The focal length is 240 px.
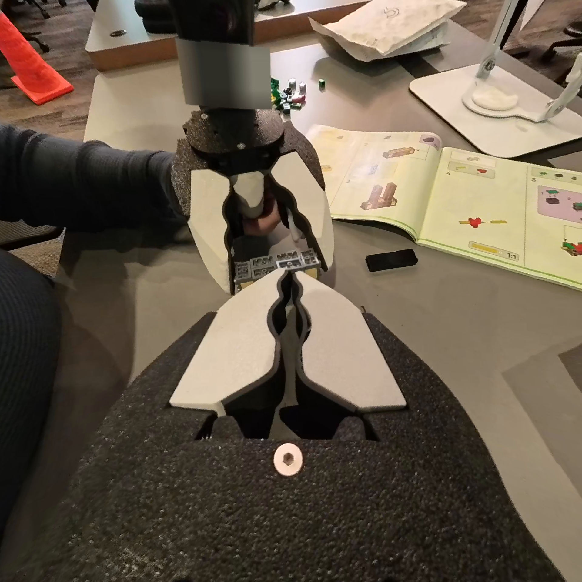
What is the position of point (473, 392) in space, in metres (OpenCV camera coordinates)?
(0.146, 0.082, 0.196)

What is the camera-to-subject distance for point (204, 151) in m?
0.17

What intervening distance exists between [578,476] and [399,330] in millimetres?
145

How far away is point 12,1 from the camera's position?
285.2 centimetres

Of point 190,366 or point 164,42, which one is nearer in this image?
point 190,366

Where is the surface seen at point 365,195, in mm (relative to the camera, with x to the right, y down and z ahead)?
(88, -113, 288)

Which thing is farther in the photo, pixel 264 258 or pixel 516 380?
pixel 516 380

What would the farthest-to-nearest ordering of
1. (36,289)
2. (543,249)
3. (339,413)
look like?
(543,249) → (36,289) → (339,413)

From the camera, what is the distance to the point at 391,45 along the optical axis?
40.0 cm

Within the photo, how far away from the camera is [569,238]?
25.5 centimetres

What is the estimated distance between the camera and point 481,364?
0.673ft

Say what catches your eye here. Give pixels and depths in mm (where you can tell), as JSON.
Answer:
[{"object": "assembly", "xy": [258, 267], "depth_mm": 153}, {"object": "small plate", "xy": [288, 264]}, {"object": "paper bag", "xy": [387, 28], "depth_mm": 417}, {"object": "open instruction booklet", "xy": [441, 195], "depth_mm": 293}]

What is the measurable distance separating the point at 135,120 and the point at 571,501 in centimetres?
67.0

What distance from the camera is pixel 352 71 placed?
45.0 centimetres

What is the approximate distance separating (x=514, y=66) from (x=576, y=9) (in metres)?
3.29

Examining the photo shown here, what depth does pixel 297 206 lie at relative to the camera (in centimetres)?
16.3

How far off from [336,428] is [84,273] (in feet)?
1.06

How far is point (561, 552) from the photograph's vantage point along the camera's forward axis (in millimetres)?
152
